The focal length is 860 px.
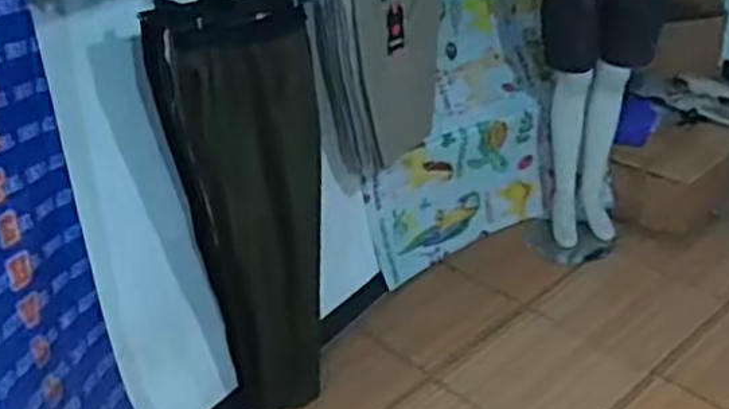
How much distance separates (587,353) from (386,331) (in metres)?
0.533

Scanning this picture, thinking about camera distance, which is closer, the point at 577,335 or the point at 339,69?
the point at 339,69

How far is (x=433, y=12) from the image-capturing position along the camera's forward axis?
2207 millimetres

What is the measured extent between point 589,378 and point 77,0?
4.966 ft

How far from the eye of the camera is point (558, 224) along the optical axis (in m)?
2.743

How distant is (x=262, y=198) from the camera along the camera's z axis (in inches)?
70.62

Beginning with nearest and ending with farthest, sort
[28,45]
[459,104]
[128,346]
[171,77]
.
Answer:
1. [28,45]
2. [171,77]
3. [128,346]
4. [459,104]

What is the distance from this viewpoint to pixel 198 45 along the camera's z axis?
1.602 meters

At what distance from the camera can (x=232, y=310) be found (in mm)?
1990

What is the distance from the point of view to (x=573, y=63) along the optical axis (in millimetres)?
2460

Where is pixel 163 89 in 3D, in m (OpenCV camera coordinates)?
(-0.397, -0.227, 1.668)

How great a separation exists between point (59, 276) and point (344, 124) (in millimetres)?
899

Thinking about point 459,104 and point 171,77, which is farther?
point 459,104

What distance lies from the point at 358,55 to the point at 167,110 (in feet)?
1.691

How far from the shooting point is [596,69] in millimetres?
2425

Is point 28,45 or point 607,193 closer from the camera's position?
point 28,45

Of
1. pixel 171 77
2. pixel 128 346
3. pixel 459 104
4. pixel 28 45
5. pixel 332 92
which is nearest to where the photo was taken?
pixel 28 45

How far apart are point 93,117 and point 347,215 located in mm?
791

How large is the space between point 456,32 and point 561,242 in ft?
2.381

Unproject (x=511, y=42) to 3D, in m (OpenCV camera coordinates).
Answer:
(0.456, -0.504, 2.688)

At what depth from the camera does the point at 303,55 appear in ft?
5.800

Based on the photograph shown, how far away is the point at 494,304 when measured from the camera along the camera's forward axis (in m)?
2.449

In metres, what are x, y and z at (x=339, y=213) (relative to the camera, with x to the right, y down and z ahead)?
(-0.068, 0.024, 2.337)
